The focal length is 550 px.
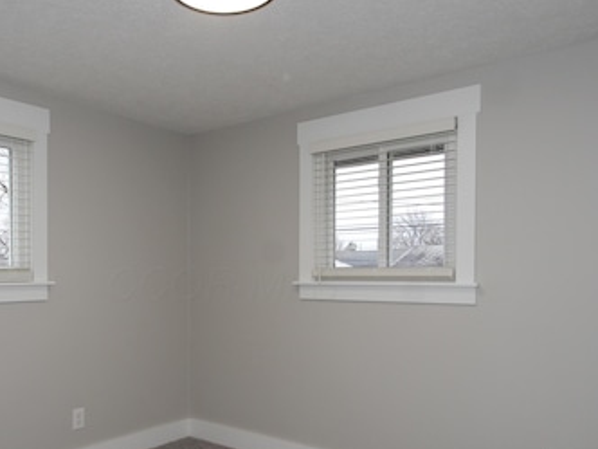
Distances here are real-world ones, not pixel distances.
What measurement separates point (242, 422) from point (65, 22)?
283cm

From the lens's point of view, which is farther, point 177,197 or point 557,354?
point 177,197

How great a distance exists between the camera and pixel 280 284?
12.5ft

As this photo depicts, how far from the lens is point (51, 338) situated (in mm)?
3221

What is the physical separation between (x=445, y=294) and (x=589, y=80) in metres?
1.22

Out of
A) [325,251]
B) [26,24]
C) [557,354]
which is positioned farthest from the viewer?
[325,251]

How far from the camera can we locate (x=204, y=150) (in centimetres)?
430

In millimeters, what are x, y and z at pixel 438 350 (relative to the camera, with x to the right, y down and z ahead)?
(764, 717, 3180)

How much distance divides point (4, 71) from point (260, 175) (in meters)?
1.75

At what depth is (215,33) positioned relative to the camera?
2609 mm

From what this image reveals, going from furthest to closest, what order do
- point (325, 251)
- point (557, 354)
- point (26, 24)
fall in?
point (325, 251)
point (557, 354)
point (26, 24)

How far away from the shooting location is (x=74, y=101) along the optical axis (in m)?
3.48

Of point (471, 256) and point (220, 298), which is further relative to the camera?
point (220, 298)

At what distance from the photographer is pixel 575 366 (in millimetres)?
2827

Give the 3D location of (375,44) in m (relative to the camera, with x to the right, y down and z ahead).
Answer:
(0.34, -0.85, 2.84)

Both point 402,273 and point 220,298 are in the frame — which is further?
point 220,298

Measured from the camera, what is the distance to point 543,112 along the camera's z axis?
3.01 m

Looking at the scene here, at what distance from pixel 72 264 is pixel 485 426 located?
2.60m

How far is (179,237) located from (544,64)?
2595mm

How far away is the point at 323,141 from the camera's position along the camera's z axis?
145 inches

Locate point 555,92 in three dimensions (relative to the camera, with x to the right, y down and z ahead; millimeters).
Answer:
(1224, -621, 2991)

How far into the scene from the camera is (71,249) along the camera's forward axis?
3397 millimetres

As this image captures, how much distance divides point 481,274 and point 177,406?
7.97ft
